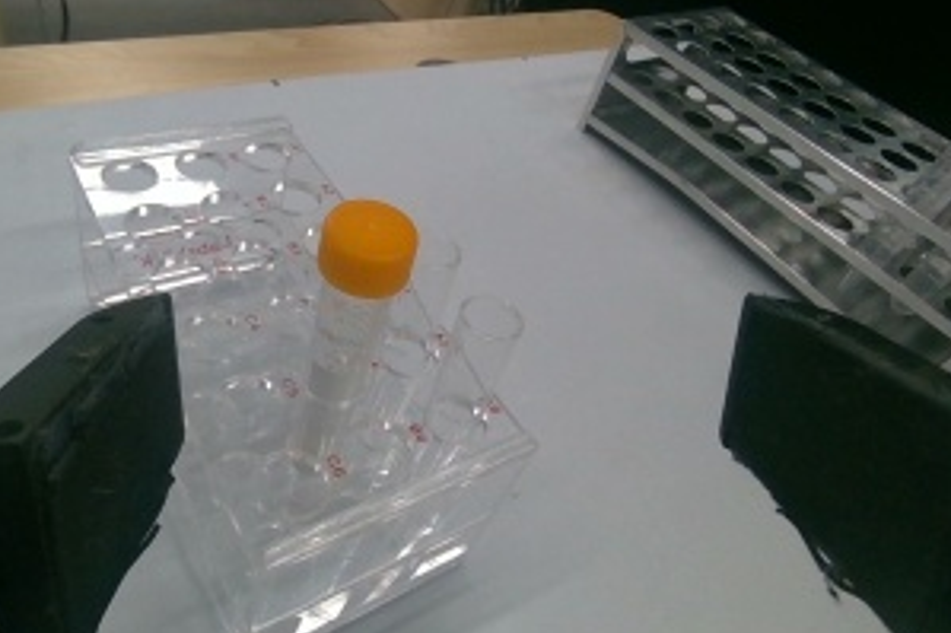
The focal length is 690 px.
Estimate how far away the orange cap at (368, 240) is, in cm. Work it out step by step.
Physical size ≈ 2.1 cm
Edges: (358, 293), (376, 202)
Size in the image = √((376 - 358)² + (293 - 202)²) = 93 px
Depth = focal length × physical size / size in the image = 690 × 2.1 / 93 = 15.6 cm
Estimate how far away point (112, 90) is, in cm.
40.9
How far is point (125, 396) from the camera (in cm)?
7.7
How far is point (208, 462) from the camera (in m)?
0.160
